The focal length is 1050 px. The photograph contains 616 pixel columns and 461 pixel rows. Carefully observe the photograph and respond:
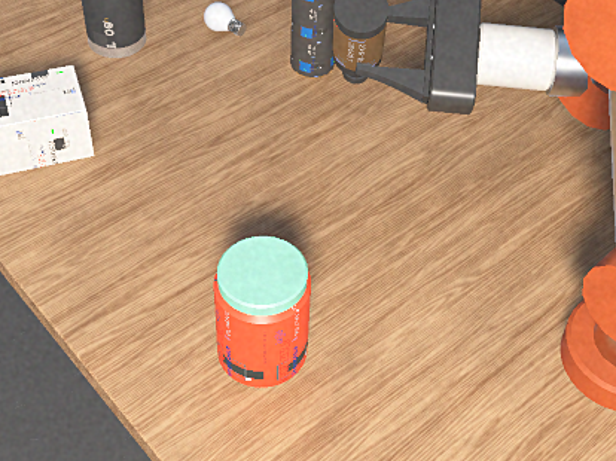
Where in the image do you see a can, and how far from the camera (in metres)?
(313,20), 1.175 metres

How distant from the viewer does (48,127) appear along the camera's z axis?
110.4 cm

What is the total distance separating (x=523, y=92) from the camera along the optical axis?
1.25 m

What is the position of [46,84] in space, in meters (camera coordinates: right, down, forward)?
(-0.275, -0.155, 1.125)

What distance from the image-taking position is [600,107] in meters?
1.02

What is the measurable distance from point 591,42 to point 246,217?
467mm

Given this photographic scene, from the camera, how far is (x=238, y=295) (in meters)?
0.89

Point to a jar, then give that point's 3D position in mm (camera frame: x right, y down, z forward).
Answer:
(262, 311), at (-37, 67, 887)

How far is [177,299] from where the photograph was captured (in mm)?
1041

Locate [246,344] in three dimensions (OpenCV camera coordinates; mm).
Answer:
(-53, 98, 922)

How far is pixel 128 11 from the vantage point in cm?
121.3

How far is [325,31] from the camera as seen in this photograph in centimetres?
119.2

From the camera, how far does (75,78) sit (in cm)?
113.2
